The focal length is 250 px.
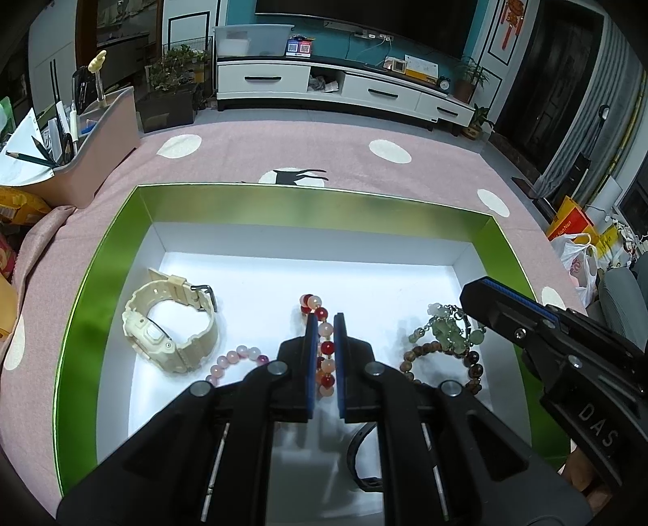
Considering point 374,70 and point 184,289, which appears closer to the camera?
point 184,289

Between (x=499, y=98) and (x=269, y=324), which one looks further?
(x=499, y=98)

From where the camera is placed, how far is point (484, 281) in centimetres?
10.5

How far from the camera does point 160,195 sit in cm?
13.7

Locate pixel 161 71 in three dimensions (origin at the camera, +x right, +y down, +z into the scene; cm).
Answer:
(-107.4, -122.4, 102.9)

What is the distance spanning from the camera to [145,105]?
1022 mm

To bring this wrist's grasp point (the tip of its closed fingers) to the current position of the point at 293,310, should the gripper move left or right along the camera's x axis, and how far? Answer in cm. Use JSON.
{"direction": "left", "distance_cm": 2.2}

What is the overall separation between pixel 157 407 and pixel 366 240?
192 mm

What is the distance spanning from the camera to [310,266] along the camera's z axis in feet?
0.65

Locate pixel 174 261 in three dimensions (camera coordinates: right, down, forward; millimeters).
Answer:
(-123, 4, 178)

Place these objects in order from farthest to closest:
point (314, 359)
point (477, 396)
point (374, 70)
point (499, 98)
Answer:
point (499, 98)
point (374, 70)
point (477, 396)
point (314, 359)

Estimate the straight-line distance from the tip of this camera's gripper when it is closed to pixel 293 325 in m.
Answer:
0.04

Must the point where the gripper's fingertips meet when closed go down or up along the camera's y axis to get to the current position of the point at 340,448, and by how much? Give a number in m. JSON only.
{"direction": "down", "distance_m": 0.083}

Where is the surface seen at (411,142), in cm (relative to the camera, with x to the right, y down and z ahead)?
(16.1, -20.9, 40.3)

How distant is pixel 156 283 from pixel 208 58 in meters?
1.80

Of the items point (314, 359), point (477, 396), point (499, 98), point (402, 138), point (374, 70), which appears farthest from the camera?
point (499, 98)

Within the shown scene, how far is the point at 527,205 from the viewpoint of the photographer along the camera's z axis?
1.36 meters

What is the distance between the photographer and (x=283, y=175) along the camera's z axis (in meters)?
0.27

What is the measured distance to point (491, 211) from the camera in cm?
32.0

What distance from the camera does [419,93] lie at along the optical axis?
1460 millimetres

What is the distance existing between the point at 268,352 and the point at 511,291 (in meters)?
0.15

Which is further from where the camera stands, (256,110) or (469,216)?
(256,110)

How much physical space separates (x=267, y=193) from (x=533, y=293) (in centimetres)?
19.1

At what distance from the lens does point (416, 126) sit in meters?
1.73

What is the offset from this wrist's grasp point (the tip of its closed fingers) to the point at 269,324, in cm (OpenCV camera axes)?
(-3.8, 1.2, 3.3)

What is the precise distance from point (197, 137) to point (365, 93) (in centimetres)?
156.4

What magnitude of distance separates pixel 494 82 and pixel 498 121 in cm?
50.2
